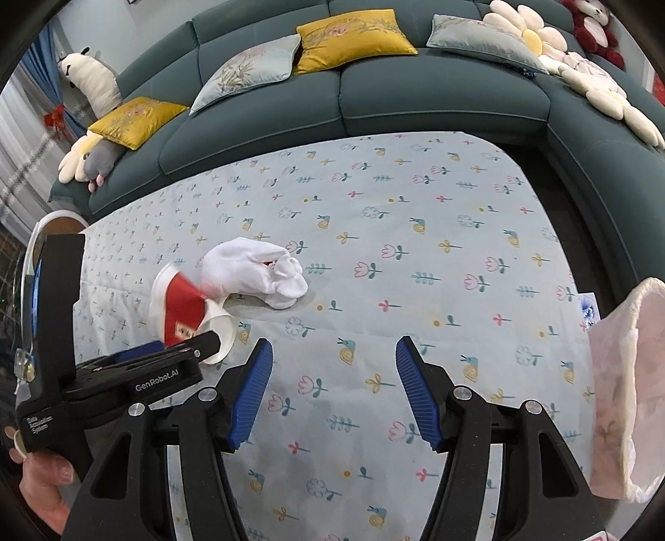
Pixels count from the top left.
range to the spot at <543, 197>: 71 cm.
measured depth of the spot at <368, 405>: 17 cm.
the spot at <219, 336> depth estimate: 21 cm.
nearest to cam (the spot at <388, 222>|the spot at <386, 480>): The spot at <386, 480>.
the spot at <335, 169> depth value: 31 cm.
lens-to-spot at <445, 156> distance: 28 cm.
